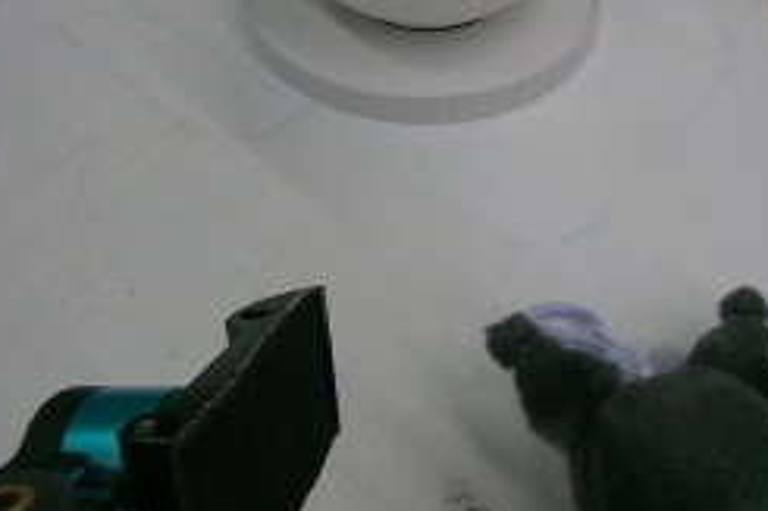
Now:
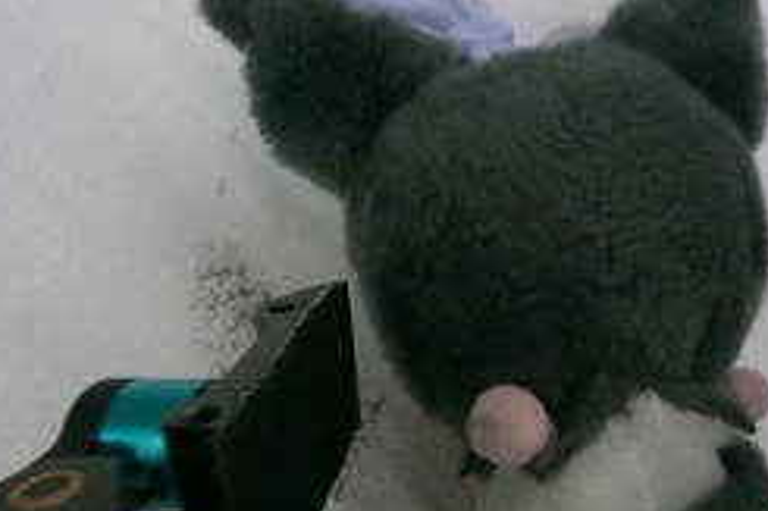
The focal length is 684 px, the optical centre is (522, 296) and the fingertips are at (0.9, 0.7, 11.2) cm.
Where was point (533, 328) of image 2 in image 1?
out of view
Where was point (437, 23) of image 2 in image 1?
[597, 349]
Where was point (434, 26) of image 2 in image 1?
[596, 350]
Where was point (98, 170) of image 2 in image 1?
[374, 434]
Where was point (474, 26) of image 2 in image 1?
[618, 350]
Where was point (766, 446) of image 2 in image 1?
out of view
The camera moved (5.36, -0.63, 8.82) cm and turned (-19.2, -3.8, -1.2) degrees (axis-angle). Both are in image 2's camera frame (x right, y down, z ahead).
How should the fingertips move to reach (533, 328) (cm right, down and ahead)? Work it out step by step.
Same point in image 1: out of view, so can't triangulate
Estimated depth ≈ 8.3 cm
Right of the camera = (x - centre x) × depth / focal length = (533 - 522) × 8.3 / 684 = 0.1 cm
Down from the camera = (y - centre y) × depth / focal length = (328 - 296) × 8.3 / 684 = 0.4 cm
From the fingertips = (right, down, depth) - fingertips = (0.1, 0.4, 8.3) - (0.9, 0.7, 11.2) = (-0.8, -0.3, -2.9) cm
Between the fingers? maybe
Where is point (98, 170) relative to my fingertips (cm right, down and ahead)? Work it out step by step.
Same point in image 1: (374, 434)
Lens distortion: small
Without the rotation = (374, 434) rotated by (19.2, 3.8, 1.2) degrees = (422, 199)
Disparity in x = 422 - 98 = 324 px
Pixels from centre = 422 - 522 = -100 px
Depth = (focal length × move right - pixels from centre × move ahead) / disparity = (684 × 5.36 - (-100) × 8.82) / 324 = (3666.24 - (-882)) / 324 = 4548.24 / 324 = 14.0 cm
Right of the camera = (x - centre x) × depth / focal length = (98 - 522) × 14.0 / 684 = -8.7 cm
Down from the camera = (y - centre y) × depth / focal length = (170 - 296) × 14.0 / 684 = -2.6 cm
From the fingertips = (right, down, depth) - fingertips = (-8.7, -2.6, 14.0) - (0.9, 0.7, 11.2) = (-9.6, -3.3, 2.8) cm
Between the fingers? no
